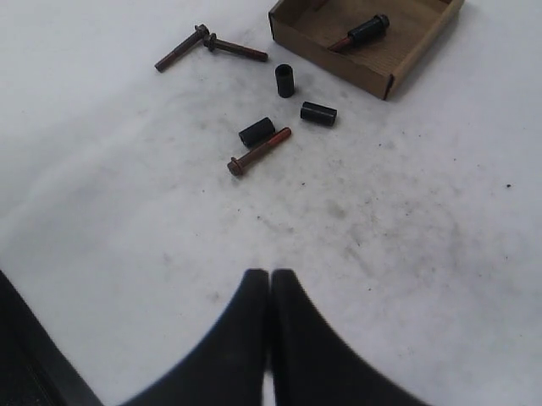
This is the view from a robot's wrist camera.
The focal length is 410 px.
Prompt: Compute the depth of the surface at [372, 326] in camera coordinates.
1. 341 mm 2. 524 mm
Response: 1

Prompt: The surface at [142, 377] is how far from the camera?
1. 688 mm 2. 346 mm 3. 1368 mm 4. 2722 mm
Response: 2

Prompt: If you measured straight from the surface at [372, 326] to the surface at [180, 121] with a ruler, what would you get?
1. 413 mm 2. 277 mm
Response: 2

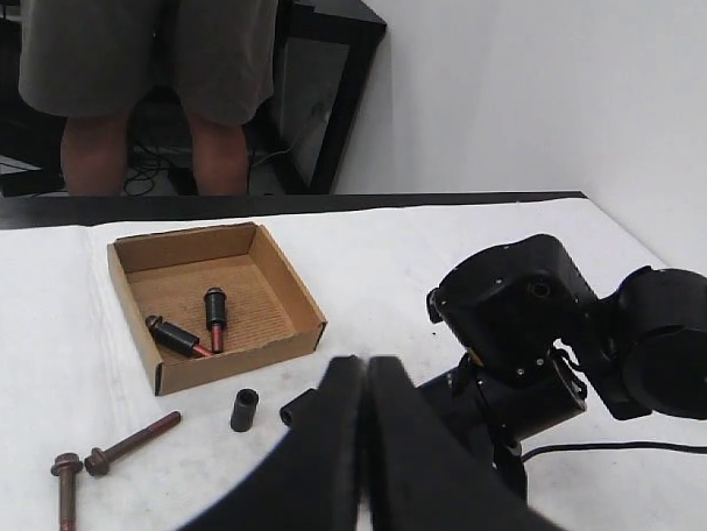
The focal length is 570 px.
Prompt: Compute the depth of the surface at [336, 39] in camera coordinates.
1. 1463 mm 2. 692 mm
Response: 1

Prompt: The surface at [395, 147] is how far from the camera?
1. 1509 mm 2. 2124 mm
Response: 1

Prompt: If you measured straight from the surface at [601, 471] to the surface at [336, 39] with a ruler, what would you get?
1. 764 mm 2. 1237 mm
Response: 2

